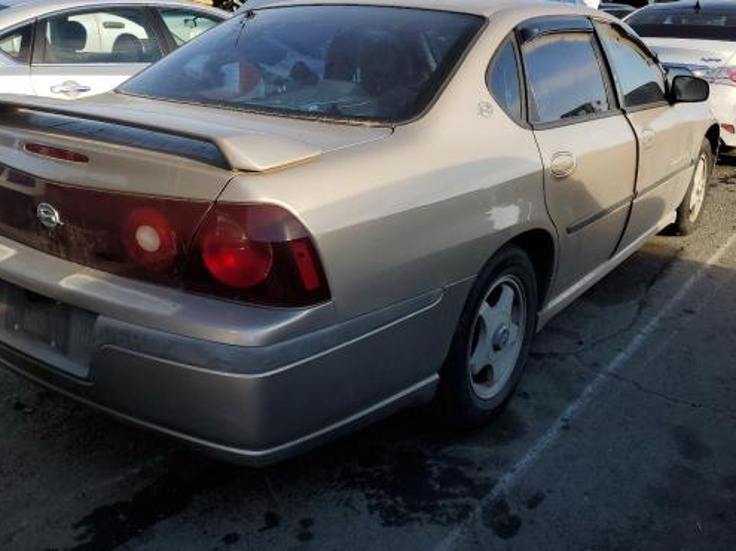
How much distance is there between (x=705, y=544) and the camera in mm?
2449

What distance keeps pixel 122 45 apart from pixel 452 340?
3.88 metres

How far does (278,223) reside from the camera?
202 cm

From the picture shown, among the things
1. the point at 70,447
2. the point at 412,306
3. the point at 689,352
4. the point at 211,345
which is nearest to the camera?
the point at 211,345

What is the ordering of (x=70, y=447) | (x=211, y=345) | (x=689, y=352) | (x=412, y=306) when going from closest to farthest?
1. (x=211, y=345)
2. (x=412, y=306)
3. (x=70, y=447)
4. (x=689, y=352)

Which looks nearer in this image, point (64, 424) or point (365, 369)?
point (365, 369)

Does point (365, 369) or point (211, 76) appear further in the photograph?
point (211, 76)

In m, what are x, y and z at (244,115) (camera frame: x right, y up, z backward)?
(-0.41, 0.54, -2.65)

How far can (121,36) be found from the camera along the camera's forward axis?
5.46 metres

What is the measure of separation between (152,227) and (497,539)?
137 cm

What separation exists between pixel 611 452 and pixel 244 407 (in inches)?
59.4

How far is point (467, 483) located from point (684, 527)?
682mm

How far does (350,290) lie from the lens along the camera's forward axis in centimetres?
216

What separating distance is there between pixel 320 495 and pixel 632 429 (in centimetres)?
125

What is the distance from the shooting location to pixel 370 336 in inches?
88.6

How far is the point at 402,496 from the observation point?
2.62 metres

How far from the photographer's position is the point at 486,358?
2.97 m

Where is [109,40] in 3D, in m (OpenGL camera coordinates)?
(-1.77, 1.61, -5.37)

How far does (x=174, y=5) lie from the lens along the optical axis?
5807 millimetres

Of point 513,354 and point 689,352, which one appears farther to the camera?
point 689,352

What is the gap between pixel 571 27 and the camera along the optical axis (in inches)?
137

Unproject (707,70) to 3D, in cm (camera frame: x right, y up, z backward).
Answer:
(286, 173, -671)

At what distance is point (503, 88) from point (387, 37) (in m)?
0.48
